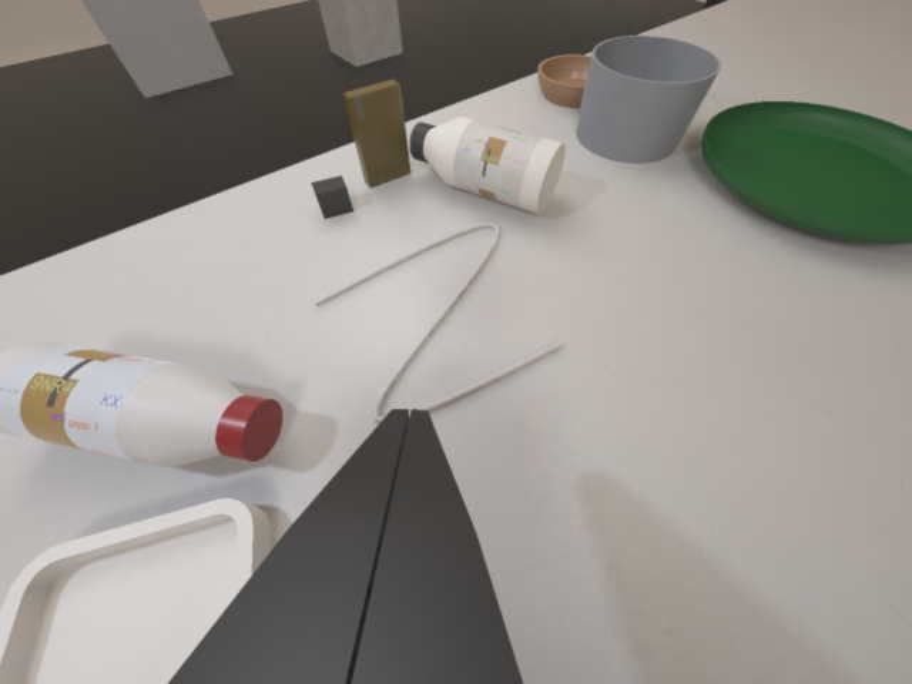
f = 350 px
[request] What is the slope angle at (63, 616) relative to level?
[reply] 0°
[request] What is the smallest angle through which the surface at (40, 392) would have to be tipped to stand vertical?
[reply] 71°
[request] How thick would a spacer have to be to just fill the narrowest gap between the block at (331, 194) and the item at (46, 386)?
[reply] 16.1 centimetres
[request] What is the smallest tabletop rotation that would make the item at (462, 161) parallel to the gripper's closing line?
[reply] 29°
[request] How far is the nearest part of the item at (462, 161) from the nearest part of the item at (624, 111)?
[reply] 7.7 centimetres
